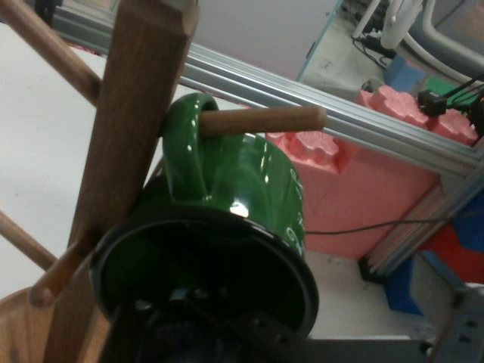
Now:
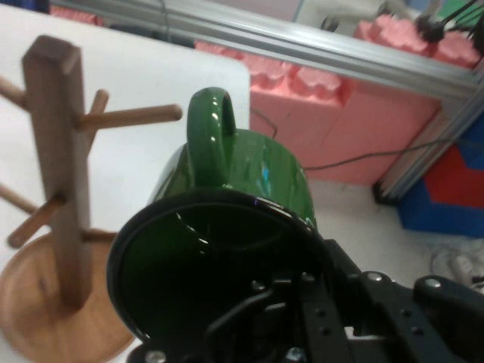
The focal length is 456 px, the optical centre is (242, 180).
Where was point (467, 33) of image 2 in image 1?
[460, 112]
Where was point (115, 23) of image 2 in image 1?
hidden
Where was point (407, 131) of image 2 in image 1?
[401, 205]
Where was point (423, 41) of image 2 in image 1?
[424, 115]
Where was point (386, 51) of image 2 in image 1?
[388, 119]
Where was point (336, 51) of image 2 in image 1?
[343, 115]
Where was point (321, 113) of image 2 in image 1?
[316, 178]
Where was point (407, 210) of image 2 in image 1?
[396, 288]
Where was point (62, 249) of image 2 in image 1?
[68, 314]
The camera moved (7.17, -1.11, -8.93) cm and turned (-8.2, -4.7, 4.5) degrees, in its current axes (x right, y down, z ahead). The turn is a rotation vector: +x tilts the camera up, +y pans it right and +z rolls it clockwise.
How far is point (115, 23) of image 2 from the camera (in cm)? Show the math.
In image 1: hidden, so can't triangulate
Depth ≈ 101.4 cm
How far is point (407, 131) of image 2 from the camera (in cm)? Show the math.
In image 1: (401, 205)
Lens distortion: small
Corrected for the turn = (401, 205) rotated by (8.2, 4.7, -4.5) degrees = (444, 125)
Shift in x = 444 − 407 = 37 px
Pixels from centre = 444 − 242 = 202 px
Depth = (focal length × move right − pixels from centre × move ahead) ÷ shift = (456 × 7.17 − 202 × (-8.93)) ÷ 37 = (3269.52 − (-1803.86)) ÷ 37 = 5073.38 ÷ 37 = 137.1 cm
